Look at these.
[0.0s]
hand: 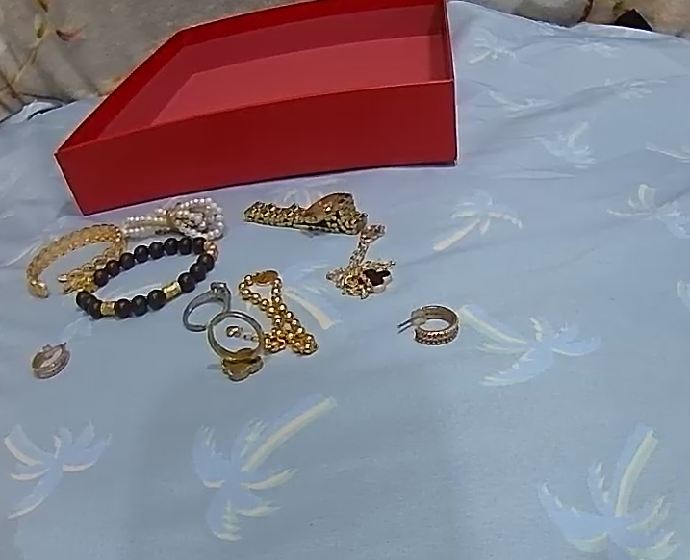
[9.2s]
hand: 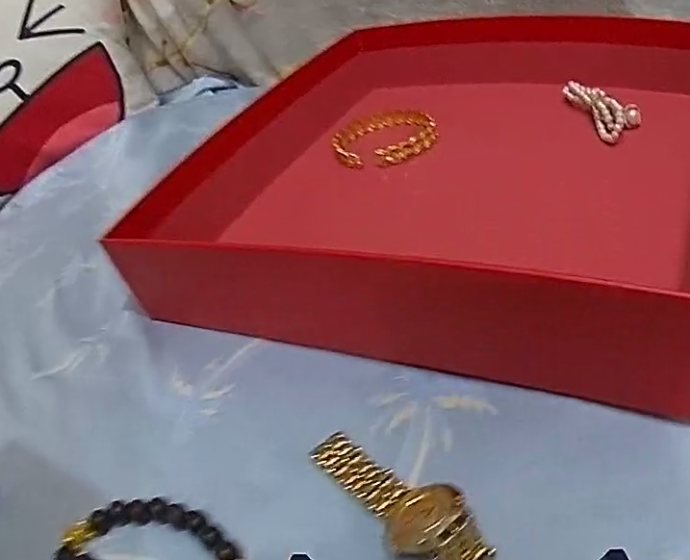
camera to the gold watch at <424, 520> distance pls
Approximately 0.140 m

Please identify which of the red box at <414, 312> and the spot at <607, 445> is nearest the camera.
The spot at <607, 445>

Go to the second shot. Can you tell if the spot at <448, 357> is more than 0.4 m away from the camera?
No

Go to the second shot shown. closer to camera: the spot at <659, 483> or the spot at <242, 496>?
The spot at <659, 483>

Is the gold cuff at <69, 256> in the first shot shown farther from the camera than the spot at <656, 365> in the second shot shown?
Yes

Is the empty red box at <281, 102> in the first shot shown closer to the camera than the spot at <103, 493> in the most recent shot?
No

